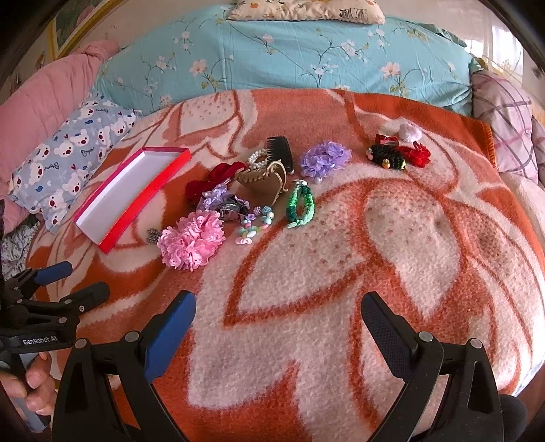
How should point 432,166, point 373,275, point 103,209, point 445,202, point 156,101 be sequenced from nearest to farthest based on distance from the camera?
point 373,275, point 445,202, point 432,166, point 103,209, point 156,101

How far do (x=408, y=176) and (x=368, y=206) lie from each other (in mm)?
110

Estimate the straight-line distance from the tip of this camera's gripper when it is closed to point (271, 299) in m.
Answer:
0.073

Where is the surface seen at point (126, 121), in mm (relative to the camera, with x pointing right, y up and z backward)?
(-578, 432, -571)

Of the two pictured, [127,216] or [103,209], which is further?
[103,209]

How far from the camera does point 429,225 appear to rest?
0.229 metres

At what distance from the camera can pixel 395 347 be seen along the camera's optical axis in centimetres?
6.7

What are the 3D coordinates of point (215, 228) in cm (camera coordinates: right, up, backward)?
(-7.3, 0.6, -24.6)

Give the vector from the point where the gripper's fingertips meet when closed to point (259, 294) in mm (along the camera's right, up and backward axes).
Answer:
(-18, -24, -73)

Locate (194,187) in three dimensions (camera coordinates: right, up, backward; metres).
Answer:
(-0.155, 0.087, -0.371)

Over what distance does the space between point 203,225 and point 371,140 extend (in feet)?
1.160

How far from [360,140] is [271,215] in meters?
0.255

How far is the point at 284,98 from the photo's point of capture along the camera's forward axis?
1.593ft

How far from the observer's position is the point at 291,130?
43.0cm

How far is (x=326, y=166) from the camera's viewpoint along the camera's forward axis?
0.298 metres

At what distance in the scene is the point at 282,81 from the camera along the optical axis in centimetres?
49.6

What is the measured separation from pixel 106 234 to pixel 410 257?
1.496 ft

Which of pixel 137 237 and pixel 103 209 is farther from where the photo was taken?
pixel 103 209

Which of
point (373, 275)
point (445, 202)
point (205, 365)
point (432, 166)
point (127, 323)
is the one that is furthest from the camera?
point (432, 166)

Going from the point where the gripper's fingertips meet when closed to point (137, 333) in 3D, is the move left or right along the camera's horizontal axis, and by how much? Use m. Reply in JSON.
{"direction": "left", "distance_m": 0.058}

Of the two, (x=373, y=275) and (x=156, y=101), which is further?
(x=156, y=101)

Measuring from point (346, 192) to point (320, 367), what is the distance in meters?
0.231

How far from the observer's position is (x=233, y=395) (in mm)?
140

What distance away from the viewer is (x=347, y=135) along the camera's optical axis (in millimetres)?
379

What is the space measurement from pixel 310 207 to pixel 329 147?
117mm

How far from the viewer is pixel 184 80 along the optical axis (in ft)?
1.648

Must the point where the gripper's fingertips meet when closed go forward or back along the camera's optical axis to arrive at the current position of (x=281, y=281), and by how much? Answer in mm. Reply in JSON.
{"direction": "forward", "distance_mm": 78}
